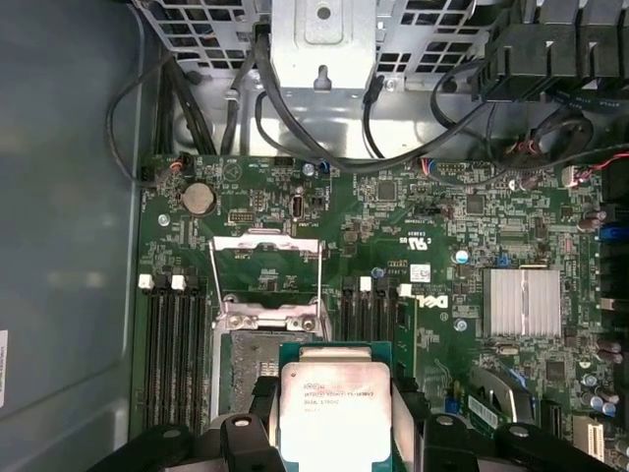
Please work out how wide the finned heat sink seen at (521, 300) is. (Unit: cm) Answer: Approx. 5 centimeters.
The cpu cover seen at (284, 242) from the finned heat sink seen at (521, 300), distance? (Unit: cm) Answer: Approx. 15 centimeters.
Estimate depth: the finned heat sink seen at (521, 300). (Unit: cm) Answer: Approx. 24 centimeters.
